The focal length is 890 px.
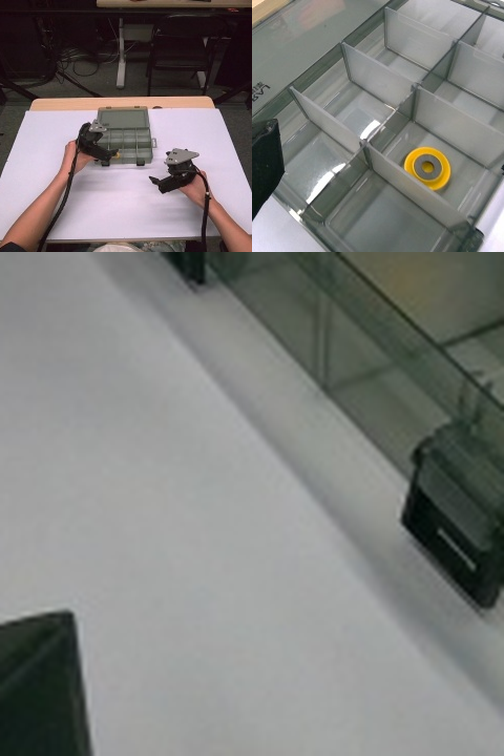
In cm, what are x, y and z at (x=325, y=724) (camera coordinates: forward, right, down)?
(16.0, 1.3, 4.0)

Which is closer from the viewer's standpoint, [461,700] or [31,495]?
[461,700]

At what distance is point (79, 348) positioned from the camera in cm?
22.7

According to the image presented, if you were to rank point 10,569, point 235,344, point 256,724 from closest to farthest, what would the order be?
1. point 256,724
2. point 10,569
3. point 235,344

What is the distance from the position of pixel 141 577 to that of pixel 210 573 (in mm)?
13

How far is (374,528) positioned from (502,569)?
34mm

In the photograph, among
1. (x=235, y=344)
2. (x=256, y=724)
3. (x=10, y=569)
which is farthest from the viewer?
(x=235, y=344)

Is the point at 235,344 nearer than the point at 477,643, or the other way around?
the point at 477,643

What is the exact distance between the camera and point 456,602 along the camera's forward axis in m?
0.18

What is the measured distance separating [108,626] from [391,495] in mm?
65

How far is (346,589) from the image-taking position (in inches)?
7.08

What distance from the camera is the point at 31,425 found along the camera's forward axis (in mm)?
210

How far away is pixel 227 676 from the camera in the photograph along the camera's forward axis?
0.17m

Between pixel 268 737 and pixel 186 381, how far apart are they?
0.10 metres

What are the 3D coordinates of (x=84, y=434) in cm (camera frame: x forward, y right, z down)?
(20.9, -3.5, -1.5)

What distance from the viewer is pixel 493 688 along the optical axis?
16.3cm

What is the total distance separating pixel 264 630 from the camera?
0.570ft

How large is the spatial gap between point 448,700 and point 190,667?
0.05 metres

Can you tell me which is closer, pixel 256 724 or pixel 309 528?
pixel 256 724

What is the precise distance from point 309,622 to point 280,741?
1.02 inches

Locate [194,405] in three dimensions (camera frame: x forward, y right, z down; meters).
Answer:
(0.215, -0.012, -0.022)

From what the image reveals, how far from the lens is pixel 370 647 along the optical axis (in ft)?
0.56

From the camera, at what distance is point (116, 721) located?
162mm
